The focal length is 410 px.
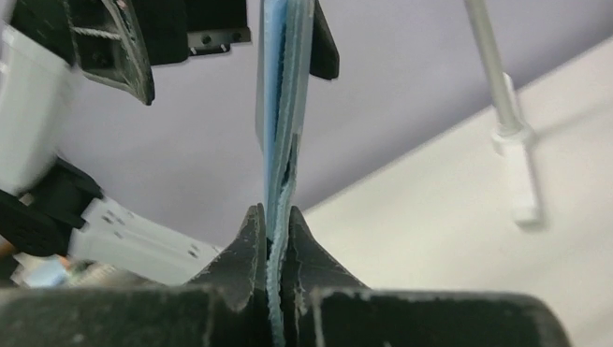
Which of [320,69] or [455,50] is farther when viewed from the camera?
[455,50]

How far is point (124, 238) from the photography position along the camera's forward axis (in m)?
0.437

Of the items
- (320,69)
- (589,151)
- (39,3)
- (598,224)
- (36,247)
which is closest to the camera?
(320,69)

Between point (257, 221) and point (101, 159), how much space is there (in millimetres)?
703

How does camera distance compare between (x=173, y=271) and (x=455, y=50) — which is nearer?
(x=173, y=271)

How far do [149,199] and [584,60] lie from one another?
2.736ft

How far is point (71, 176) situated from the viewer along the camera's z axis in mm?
444

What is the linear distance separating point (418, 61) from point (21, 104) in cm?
61.7

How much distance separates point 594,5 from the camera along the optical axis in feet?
2.421

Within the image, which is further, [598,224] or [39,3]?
[598,224]

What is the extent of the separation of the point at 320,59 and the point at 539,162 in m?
0.522

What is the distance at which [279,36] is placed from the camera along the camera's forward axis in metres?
0.083

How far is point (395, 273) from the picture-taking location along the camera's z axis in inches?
22.71

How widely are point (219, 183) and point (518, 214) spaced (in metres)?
0.510

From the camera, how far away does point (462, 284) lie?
20.20 inches

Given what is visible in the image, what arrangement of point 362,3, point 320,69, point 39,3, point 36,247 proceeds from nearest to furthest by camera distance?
point 320,69 → point 39,3 → point 36,247 → point 362,3

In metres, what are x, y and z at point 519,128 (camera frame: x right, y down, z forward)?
(0.322, -0.068, 0.631)

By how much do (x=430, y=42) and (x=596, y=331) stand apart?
0.499 meters

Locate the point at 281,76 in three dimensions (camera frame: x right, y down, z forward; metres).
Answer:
(-0.006, -0.021, 0.086)

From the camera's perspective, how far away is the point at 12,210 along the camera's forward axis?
38.4cm

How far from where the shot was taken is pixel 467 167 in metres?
0.668

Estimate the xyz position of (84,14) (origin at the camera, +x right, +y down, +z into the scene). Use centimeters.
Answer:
(-10.7, -7.7, 18.7)

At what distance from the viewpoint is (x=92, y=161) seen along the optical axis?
2.366ft
